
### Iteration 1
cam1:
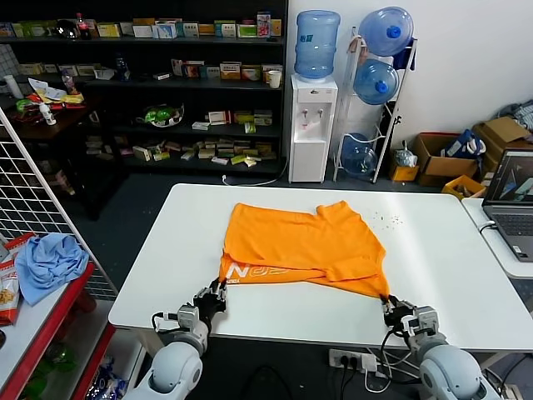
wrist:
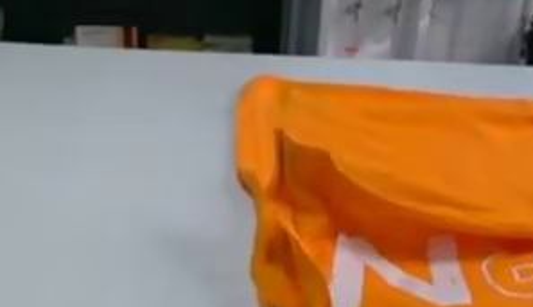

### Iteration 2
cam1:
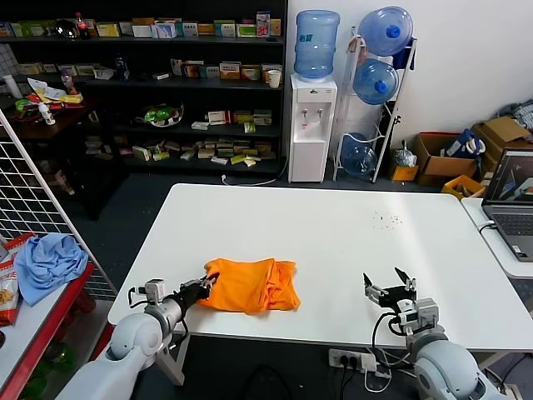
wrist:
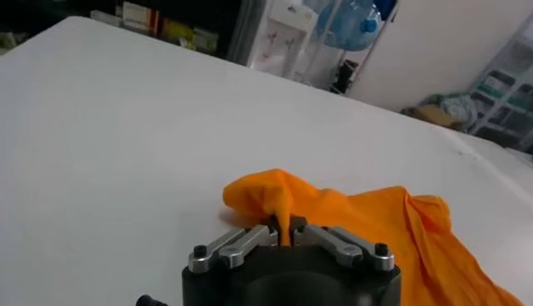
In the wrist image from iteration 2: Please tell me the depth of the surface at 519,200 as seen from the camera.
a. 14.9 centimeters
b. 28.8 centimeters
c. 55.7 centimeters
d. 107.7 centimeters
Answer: c
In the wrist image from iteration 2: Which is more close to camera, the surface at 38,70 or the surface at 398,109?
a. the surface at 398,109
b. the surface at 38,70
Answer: b
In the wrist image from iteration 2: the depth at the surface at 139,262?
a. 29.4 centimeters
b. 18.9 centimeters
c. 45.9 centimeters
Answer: b
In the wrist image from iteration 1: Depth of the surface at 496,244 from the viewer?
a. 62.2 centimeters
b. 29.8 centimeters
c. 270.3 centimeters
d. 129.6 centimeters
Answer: b
